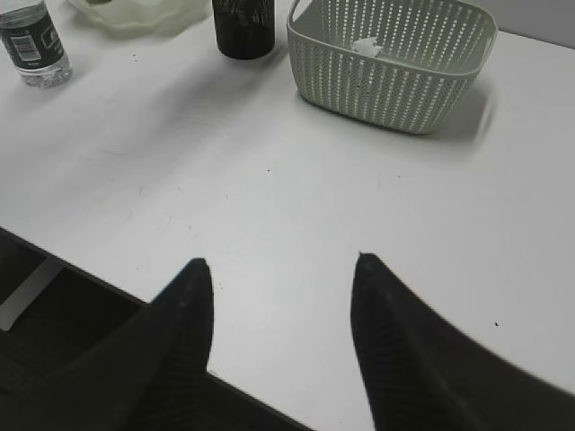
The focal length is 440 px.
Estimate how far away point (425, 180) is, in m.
0.442
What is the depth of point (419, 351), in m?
0.075
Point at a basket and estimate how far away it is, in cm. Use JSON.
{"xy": [394, 84], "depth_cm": 43.2}
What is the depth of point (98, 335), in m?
1.079
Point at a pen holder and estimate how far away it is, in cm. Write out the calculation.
Location: (243, 26)
Endpoints: (216, 30), (275, 30)
Size in the image = 275 − 216 = 59 px
Real size ≈ 7.5 cm
Depth = focal length × real size / size in the image = 440 × 7.5 / 59 = 55.9 cm
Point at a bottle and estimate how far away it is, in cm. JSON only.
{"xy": [31, 40], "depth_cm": 47.7}
